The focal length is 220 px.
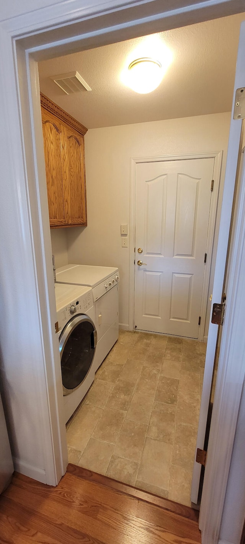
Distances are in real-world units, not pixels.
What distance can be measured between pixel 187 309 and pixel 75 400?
153 cm

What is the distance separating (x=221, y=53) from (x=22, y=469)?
103 inches

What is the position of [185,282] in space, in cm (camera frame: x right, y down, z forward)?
(71, 12, 246)

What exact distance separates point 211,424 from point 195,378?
120 cm

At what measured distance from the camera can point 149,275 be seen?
257 centimetres

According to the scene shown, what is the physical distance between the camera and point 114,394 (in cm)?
179

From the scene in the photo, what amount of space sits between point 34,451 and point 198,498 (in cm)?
86

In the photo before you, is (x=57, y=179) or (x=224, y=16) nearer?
(x=224, y=16)

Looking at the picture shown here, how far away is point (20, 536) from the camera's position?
974 mm

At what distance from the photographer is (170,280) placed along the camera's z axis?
2512 mm

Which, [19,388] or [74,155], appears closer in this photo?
[19,388]

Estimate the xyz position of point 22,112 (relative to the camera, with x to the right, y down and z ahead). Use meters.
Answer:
(-0.35, -0.56, 0.77)

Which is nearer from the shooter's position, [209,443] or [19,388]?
[209,443]

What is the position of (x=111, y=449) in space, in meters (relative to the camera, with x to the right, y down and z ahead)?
(-0.07, 1.11, 1.36)

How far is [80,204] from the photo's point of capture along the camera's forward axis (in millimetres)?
2418

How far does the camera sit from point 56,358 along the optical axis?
1.06 metres

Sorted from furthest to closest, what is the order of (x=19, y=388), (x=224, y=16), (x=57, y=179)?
(x=57, y=179)
(x=19, y=388)
(x=224, y=16)

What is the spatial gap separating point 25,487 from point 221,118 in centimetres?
305

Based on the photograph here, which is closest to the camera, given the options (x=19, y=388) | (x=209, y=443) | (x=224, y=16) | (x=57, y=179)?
(x=224, y=16)

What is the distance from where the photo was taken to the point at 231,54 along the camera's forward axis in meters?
1.27

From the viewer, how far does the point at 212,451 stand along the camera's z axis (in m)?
0.86

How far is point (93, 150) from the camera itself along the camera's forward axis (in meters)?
2.43

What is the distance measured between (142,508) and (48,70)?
2523mm
